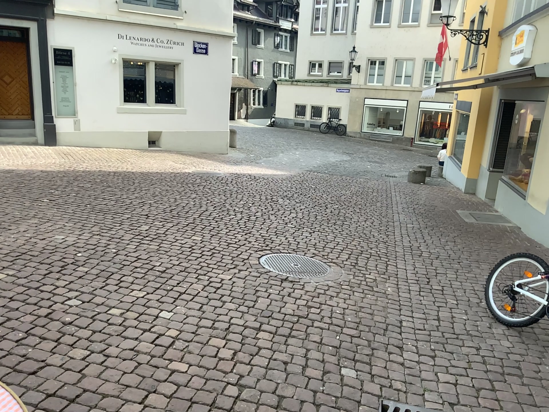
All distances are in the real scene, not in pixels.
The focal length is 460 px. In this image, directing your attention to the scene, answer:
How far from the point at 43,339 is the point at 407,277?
3.35m

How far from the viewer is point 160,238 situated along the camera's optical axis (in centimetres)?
479

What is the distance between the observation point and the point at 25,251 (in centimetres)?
396

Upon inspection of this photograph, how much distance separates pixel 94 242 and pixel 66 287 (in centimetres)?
110

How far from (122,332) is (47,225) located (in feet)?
8.10

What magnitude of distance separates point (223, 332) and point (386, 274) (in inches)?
86.4

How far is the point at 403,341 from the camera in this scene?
127 inches

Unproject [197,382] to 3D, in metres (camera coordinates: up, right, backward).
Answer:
(-0.93, -0.39, -2.43)

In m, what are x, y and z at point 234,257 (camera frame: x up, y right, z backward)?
(-0.50, -0.35, -4.47)

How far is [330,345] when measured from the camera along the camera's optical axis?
301 cm

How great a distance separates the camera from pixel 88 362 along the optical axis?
248 centimetres

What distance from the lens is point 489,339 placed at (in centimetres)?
334

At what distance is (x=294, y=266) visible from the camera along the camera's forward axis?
4.43 metres

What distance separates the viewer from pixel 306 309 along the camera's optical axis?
3.52 meters

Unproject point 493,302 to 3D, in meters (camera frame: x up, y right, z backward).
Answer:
(-0.79, 1.83, -3.75)

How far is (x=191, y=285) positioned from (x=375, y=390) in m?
1.71

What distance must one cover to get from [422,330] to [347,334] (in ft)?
2.11

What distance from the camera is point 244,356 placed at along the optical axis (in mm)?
2732
